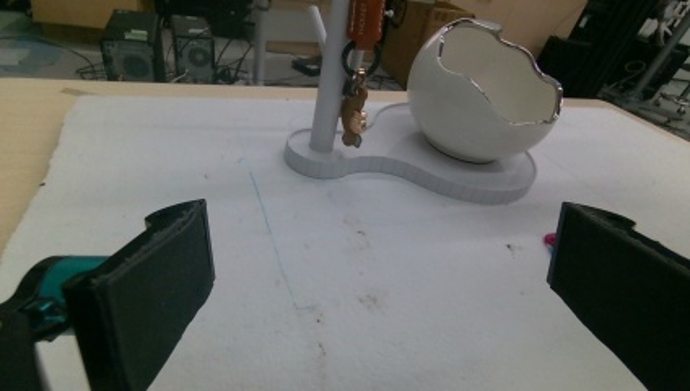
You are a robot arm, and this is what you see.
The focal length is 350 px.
Input: Out of the point at (183, 352) and the point at (591, 64), which one is the farther away?
Output: The point at (591, 64)
Input: i need the depth for the point at (275, 311)
Output: 0.187m
Input: What's the extra depth of the point at (65, 46) beyond the point at (661, 261)?
Output: 1.810m
Input: For the point at (233, 152) and the point at (184, 294), whose distance to the camera is larger?
Output: The point at (233, 152)
